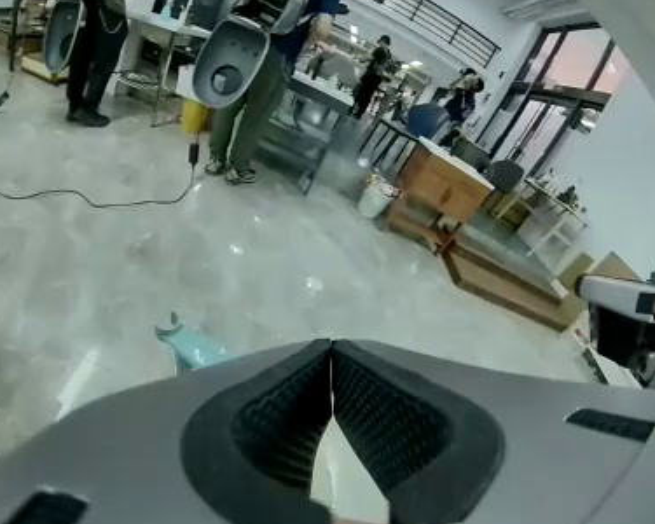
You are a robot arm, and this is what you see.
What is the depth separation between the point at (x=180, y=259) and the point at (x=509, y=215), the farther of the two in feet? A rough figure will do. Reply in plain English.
The point at (x=509, y=215) is 7 ft farther back.
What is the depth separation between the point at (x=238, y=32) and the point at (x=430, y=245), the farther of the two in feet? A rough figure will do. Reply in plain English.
The point at (x=430, y=245) is 4 ft farther back.
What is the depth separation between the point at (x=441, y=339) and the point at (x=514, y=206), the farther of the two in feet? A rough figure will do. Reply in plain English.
The point at (x=514, y=206) is 6 ft farther back.
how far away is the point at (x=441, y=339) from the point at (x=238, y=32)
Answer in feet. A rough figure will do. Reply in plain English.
approx 6 ft
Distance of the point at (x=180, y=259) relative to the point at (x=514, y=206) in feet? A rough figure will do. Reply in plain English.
It's about 13 ft.
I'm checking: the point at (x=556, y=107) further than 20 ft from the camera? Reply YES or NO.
NO
